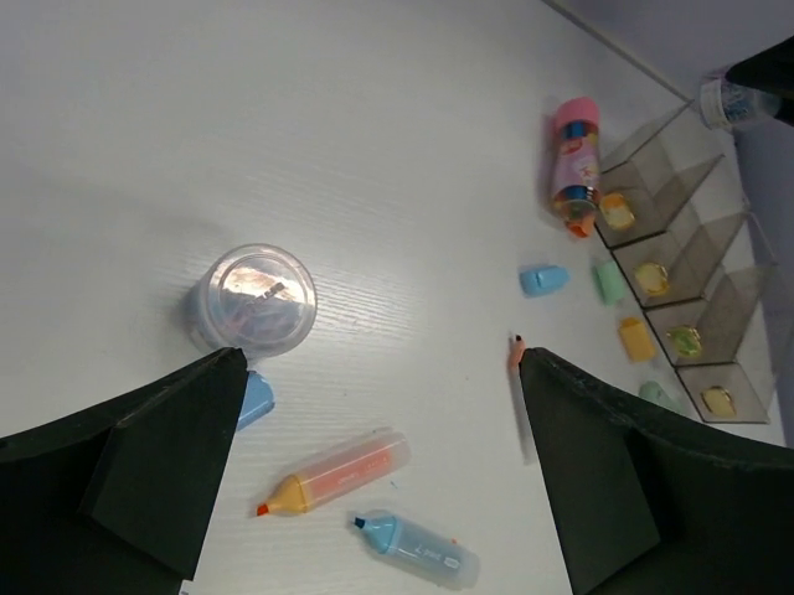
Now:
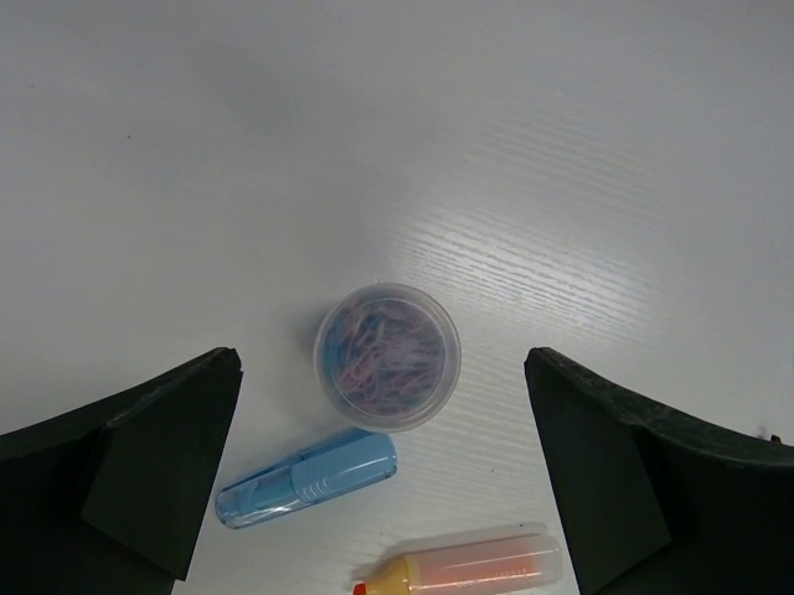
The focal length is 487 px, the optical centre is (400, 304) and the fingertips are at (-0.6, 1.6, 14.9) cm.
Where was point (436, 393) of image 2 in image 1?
[298, 328]
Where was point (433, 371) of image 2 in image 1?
[293, 312]
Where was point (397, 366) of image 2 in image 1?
[266, 312]
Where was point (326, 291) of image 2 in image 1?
[185, 265]
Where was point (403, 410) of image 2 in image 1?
[280, 342]
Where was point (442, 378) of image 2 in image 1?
[301, 317]
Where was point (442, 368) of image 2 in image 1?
[299, 310]
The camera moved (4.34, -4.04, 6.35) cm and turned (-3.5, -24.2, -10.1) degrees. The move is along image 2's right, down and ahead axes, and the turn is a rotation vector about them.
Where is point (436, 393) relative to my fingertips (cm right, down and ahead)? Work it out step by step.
Match in image 1: (298, 328)
Lens distortion: small
Without the rotation = (298, 328) rotated by (3.5, 24.2, 10.1) degrees = (506, 298)
Disparity in y = 298 - 393 = -95 px
Pixels from centre = 298 - 304 = -6 px
Depth = (focal length · move down - pixels from centre · move ahead) / disparity = (487 · (-4.04) - (-6) · 6.35) / (-95) = (-1967.48 - (-38.1)) / (-95) = -1929.38 / (-95) = 20.3 cm
Right of the camera = (x - centre x) · depth / focal length = (436 - 400) · 20.3 / 487 = 1.5 cm
Down from the camera = (y - centre y) · depth / focal length = (393 - 304) · 20.3 / 487 = 3.7 cm
From the fingertips = (right, down, depth) - fingertips = (1.5, 3.7, 20.3) - (-0.6, 1.6, 14.9) = (2.1, 2.1, 5.4) cm
Is that point where the fingertips would close? no
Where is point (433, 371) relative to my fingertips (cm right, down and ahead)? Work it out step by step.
Match in image 1: (293, 312)
Lens distortion: small
Without the rotation = (293, 312) rotated by (3.5, 24.2, 10.1) degrees = (504, 281)
Disparity in y = 281 - 371 = -90 px
Pixels from centre = 281 - 304 = -23 px
Depth = (focal length · move down - pixels from centre · move ahead) / disparity = (487 · (-4.04) - (-23) · 6.35) / (-90) = (-1967.48 - (-146.05)) / (-90) = -1821.43 / (-90) = 20.2 cm
Right of the camera = (x - centre x) · depth / focal length = (433 - 400) · 20.2 / 487 = 1.4 cm
Down from the camera = (y - centre y) · depth / focal length = (371 - 304) · 20.2 / 487 = 2.8 cm
From the fingertips = (right, down, depth) - fingertips = (1.4, 2.8, 20.2) - (-0.6, 1.6, 14.9) = (2.0, 1.2, 5.3) cm
Is that point where the fingertips would close? no
